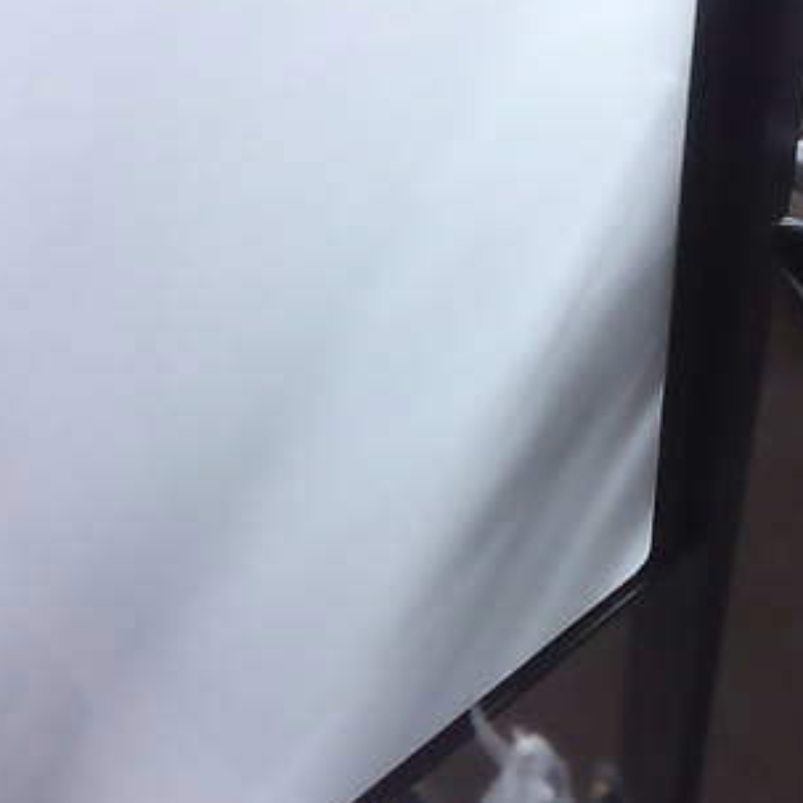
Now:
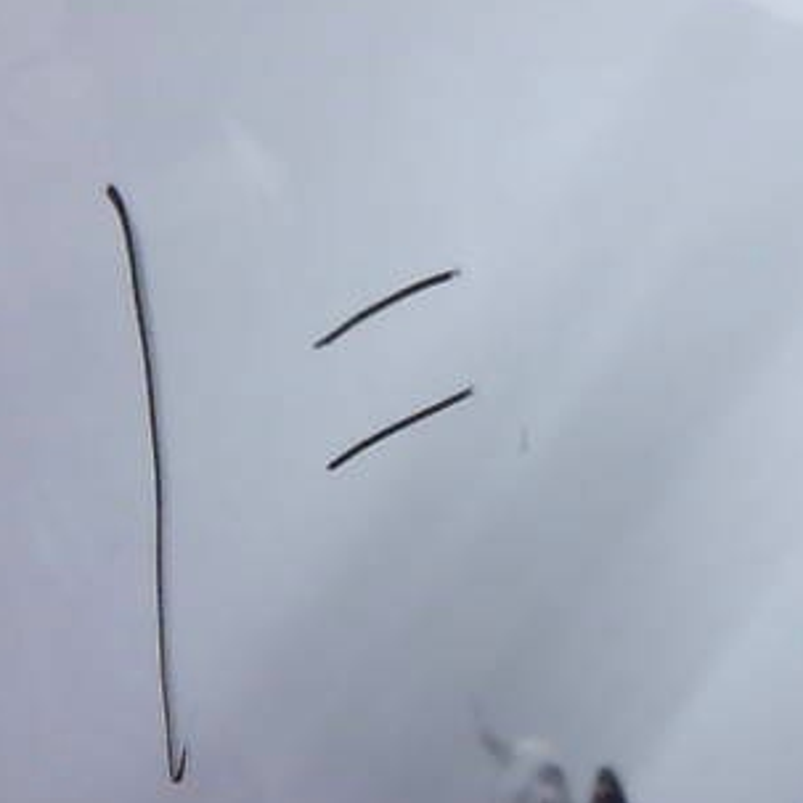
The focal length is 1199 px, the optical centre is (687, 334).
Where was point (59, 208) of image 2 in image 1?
out of view
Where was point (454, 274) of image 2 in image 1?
out of view
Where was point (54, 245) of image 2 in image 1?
out of view
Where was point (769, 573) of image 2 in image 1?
[390, 353]
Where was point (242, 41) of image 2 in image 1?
out of view
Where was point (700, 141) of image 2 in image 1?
out of view
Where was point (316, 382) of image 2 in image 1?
out of view
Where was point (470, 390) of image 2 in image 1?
out of view
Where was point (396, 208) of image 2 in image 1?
out of view
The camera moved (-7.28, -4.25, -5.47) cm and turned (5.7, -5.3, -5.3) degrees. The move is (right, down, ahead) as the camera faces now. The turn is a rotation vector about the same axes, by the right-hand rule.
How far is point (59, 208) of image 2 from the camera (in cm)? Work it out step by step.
Same point in image 1: out of view, so can't triangulate
Estimated depth ~ 16.4 cm
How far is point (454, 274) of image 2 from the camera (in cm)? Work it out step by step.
Same point in image 1: out of view, so can't triangulate
Estimated depth ~ 21.7 cm
